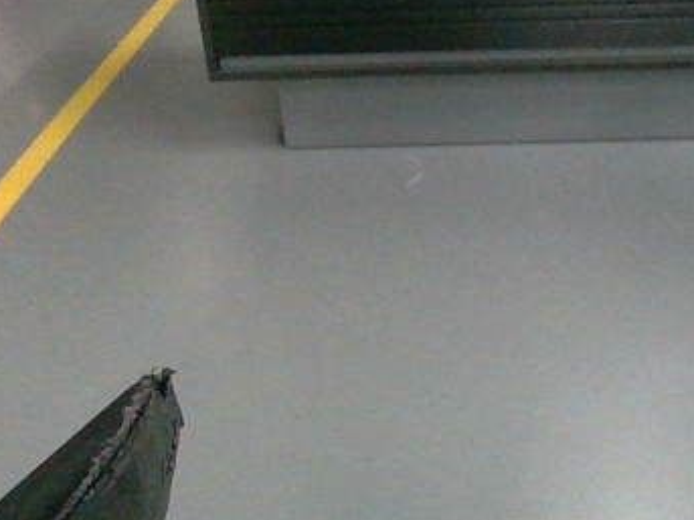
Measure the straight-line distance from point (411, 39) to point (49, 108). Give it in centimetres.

76.5cm

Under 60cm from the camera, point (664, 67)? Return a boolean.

false

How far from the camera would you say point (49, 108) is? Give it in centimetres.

157.1cm

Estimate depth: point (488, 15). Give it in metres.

1.139m

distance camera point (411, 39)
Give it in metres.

1.169m

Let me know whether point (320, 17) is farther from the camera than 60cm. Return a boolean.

true

